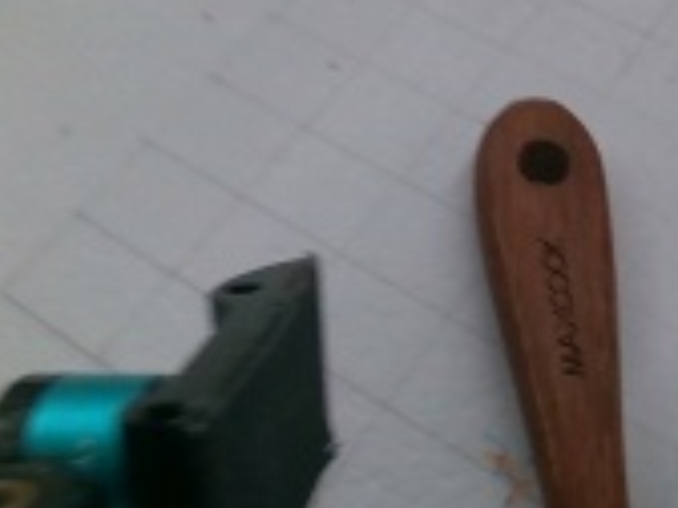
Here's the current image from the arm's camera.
Prompt: Can you tell me which is farther away, the surface at [143, 501] or the wooden spatula at [562, 385]?
Response: The wooden spatula at [562, 385].

Prompt: Check whether the distance from the camera to the surface at [6, 501] is below 10 cm.
Response: Yes.

Prompt: Which is closer to where the photo was taken from, the surface at [458, 425] or the surface at [296, 171]?
Response: The surface at [458, 425].

Prompt: From this vantage point, how far off is the surface at [482, 110]?
Response: Around 17.6 cm.

Prompt: The surface at [562, 122] is how far from the camera?
Response: Around 15.9 cm.

Prompt: Report the point-to-point distance between the wooden spatula at [562, 385] and the surface at [458, 425].
Response: Around 2.0 cm.

